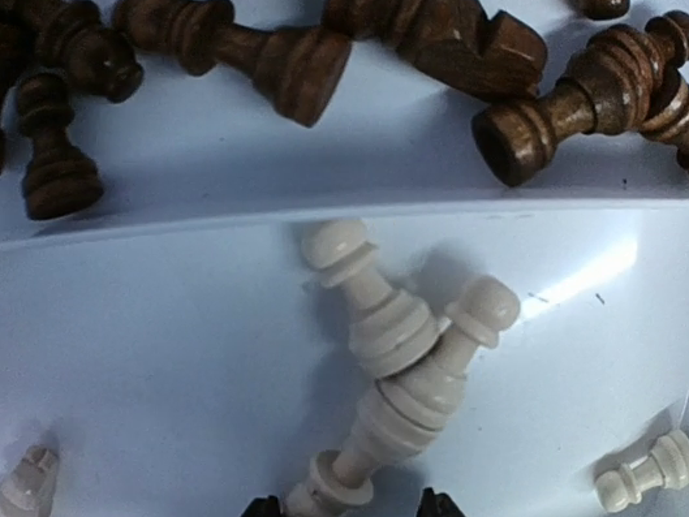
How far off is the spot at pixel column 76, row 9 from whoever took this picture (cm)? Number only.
6.3
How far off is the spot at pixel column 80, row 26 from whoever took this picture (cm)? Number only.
6.4
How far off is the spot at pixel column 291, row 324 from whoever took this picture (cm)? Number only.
8.5
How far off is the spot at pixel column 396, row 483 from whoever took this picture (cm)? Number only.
9.4
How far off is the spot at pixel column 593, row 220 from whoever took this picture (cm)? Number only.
8.2
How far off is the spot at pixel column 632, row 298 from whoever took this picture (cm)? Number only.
8.5
